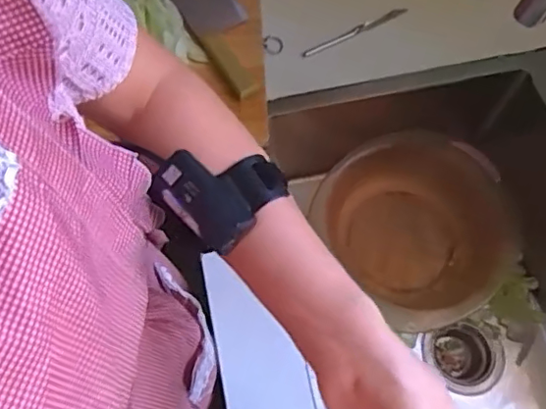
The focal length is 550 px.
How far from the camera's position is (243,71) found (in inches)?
27.53

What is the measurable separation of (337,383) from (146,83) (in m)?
0.238

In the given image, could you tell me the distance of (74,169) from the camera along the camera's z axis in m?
0.268

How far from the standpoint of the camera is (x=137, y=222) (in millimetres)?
328

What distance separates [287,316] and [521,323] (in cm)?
56.6

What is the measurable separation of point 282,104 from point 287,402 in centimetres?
35.8

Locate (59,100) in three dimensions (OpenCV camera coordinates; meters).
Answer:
(-0.112, -0.054, 0.281)

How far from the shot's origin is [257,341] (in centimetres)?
61.5

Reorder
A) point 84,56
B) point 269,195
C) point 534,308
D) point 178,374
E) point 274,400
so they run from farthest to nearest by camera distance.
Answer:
point 534,308 → point 274,400 → point 178,374 → point 269,195 → point 84,56

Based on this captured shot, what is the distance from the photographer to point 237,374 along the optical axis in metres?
0.603

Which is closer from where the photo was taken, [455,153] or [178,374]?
[178,374]

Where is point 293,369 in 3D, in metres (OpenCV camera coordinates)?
(0.021, 0.176, 0.603)

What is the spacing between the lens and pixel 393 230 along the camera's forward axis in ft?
2.891

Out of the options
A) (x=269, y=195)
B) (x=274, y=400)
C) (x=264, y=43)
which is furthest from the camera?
(x=264, y=43)

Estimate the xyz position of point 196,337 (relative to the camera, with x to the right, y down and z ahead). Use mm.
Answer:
(-65, 113, 473)

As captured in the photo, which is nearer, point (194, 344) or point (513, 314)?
point (194, 344)

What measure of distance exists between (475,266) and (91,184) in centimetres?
65.8

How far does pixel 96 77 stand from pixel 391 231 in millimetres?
645

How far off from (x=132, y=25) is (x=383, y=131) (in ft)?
1.921

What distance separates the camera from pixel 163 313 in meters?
0.439

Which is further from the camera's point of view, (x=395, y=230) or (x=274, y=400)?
(x=395, y=230)

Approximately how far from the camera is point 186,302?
503 mm

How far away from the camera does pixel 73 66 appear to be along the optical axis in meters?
0.305
